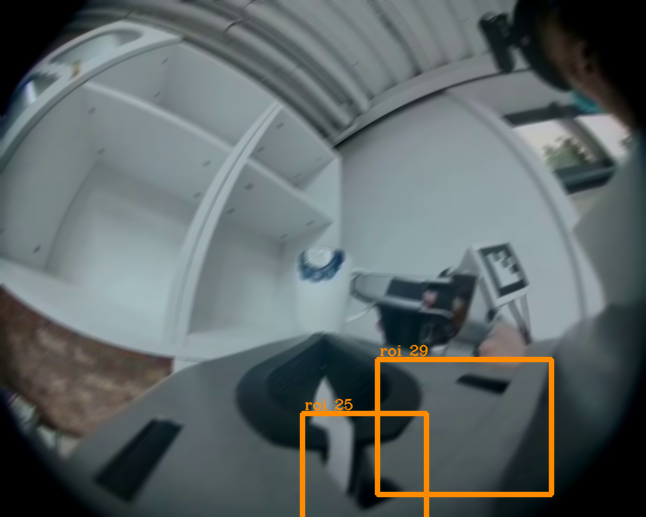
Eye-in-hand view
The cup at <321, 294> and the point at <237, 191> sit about 0.311 meters from each other.
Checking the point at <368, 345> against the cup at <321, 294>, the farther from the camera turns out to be the cup at <321, 294>.
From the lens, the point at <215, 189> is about 0.192 meters away.
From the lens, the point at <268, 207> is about 0.366 meters away.
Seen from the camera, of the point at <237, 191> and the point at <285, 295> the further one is the point at <285, 295>.
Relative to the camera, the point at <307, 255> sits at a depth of 0.176 meters.
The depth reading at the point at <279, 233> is 0.492 meters.
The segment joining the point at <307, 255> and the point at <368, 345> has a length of 0.118 meters.
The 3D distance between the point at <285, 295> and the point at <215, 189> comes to 0.350 meters.
